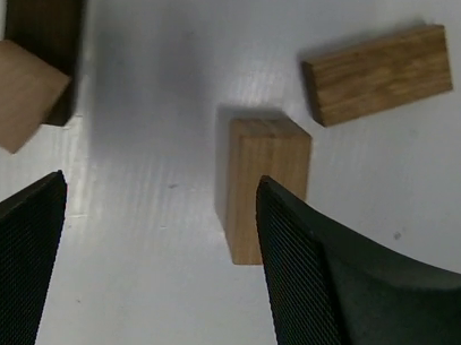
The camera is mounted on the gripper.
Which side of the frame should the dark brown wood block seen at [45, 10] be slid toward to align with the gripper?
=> right
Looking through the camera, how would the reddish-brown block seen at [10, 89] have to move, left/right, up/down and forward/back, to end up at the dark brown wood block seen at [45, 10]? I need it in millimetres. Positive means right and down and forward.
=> 6, -34, 22
